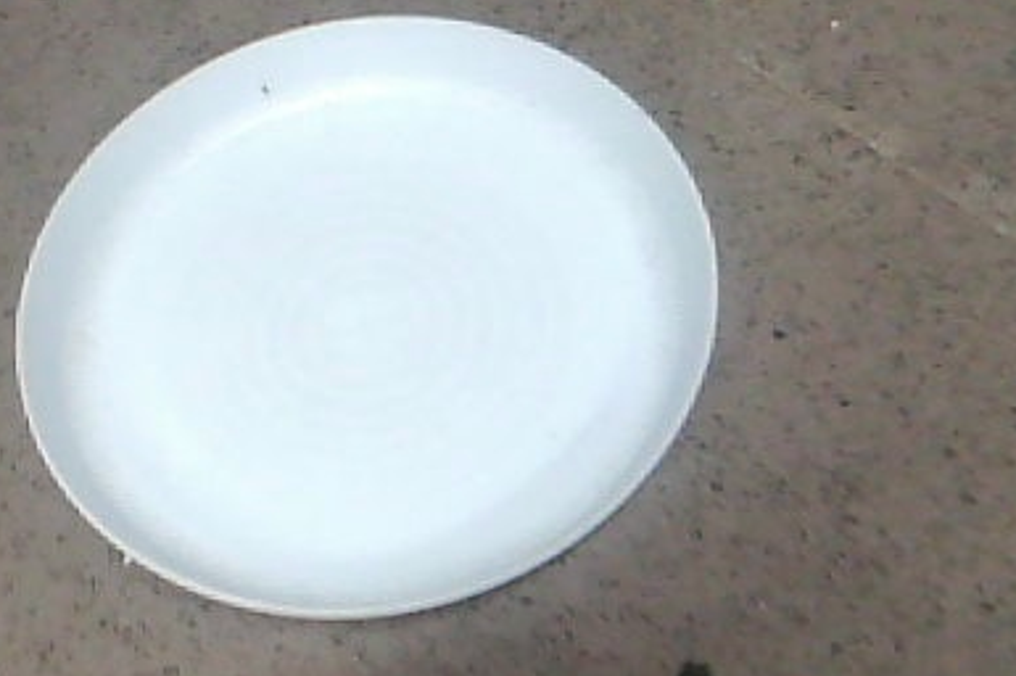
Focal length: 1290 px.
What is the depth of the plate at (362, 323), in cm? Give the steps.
True size ≈ 18.2 cm
Edge pixels: (19, 318), (713, 318)
Apparent size = 713 - 19 = 694 px
Distance = focal length · true size / apparent size = 1290 · 18.2 / 694 = 33.8 cm
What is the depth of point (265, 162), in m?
0.379
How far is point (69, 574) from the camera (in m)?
0.338
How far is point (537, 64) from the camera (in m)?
0.362
